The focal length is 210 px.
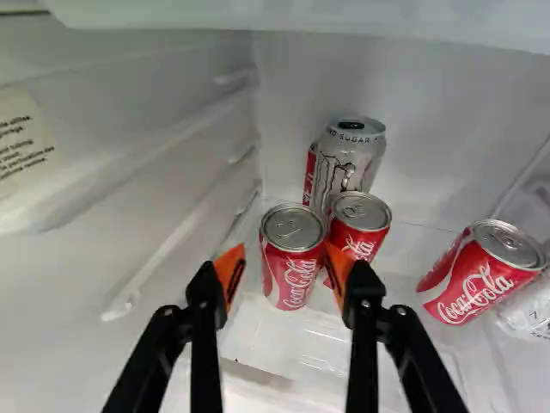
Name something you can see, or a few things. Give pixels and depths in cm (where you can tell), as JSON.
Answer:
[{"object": "silvery can", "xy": [529, 313]}, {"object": "side can", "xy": [477, 275], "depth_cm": 16.3}, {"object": "grey can", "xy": [347, 159], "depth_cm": 19.4}]

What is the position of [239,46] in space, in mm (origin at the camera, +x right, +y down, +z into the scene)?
(-48, -182, 220)

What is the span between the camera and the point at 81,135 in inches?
3.85

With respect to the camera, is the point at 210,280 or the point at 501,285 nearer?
the point at 210,280

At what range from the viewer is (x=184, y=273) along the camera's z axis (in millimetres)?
203

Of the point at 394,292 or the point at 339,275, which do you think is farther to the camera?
the point at 394,292

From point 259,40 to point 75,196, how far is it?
0.866 feet

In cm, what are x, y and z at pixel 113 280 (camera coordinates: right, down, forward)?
(-11.0, 4.2, 13.0)

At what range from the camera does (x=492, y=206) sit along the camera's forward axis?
11.67 inches

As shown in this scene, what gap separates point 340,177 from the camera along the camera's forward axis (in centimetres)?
20.6

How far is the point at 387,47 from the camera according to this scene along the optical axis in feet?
0.746

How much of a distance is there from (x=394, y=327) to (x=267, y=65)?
1.009 feet

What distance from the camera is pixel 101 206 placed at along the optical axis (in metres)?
0.115

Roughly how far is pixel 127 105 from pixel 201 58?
0.285 feet

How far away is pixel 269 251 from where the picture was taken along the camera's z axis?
15.7cm

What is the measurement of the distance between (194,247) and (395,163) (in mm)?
290

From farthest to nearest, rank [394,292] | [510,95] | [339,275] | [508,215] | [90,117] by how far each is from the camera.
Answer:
[394,292] > [508,215] > [510,95] > [339,275] > [90,117]

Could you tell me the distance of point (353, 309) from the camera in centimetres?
12.1
